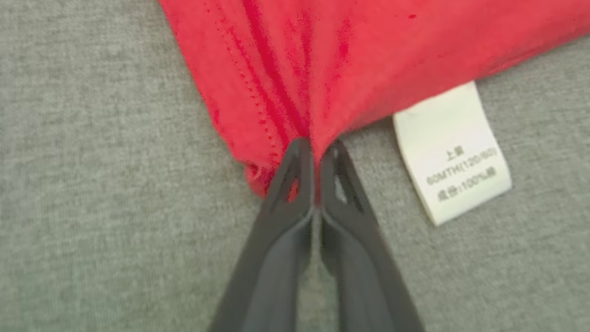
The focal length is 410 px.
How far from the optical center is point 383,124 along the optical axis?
0.12 meters

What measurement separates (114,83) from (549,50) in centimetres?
13.3

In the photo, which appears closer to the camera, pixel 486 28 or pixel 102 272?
pixel 102 272

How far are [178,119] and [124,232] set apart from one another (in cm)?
3.0

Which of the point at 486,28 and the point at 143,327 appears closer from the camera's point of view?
the point at 143,327

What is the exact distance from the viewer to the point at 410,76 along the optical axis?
108 millimetres

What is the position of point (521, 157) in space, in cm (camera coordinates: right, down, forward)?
(6.5, -0.3, 11.5)

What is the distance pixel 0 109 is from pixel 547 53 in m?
0.16

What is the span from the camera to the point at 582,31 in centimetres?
12.9

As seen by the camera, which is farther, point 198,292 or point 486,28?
point 486,28

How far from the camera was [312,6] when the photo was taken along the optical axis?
0.12 m

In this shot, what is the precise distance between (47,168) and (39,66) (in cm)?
2.9

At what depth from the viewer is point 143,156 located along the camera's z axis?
102mm

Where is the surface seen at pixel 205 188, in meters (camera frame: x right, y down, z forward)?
(-0.022, 0.005, 0.102)

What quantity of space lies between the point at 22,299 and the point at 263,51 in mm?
81

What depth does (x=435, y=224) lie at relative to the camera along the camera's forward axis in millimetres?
106

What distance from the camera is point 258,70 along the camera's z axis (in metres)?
0.11

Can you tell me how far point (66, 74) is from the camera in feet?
0.35

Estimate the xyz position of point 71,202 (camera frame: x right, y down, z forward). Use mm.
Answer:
(-52, 8, 97)

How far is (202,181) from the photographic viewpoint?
10.2 cm

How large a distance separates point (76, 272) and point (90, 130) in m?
0.03
